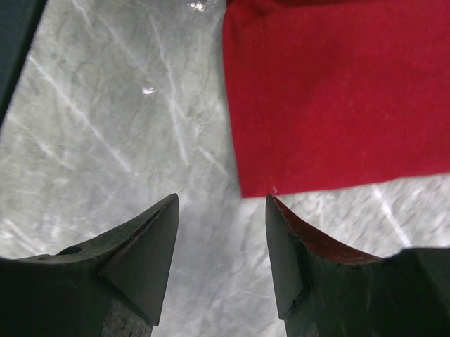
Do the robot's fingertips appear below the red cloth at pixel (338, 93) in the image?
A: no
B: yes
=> B
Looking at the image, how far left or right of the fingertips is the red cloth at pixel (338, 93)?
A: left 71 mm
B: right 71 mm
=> B
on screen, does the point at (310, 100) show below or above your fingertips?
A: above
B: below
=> A
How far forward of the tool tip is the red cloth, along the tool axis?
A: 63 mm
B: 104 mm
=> A
